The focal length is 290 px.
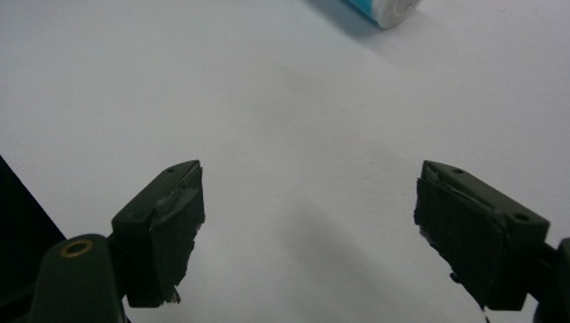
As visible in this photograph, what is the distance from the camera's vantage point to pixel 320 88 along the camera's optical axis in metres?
0.19

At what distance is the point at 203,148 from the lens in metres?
0.17

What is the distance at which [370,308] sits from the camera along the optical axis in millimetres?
135

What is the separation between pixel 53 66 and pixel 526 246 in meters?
0.26

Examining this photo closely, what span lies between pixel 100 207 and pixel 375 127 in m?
0.16

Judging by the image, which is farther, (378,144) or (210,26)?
(210,26)

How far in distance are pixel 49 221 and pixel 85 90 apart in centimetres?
8.4

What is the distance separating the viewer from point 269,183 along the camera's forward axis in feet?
0.53

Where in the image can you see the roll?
(386, 10)

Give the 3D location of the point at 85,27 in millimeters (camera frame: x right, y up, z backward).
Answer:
(-143, 96, -209)

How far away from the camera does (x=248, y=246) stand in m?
0.15

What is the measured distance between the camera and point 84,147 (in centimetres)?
16.8

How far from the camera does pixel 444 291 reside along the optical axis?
13.9cm

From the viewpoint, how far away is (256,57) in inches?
7.88

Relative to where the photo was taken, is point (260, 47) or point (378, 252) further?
point (260, 47)

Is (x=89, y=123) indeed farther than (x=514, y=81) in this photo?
No

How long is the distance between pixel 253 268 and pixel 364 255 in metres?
0.06

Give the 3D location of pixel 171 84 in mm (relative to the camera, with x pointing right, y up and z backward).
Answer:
(-73, 50, -189)
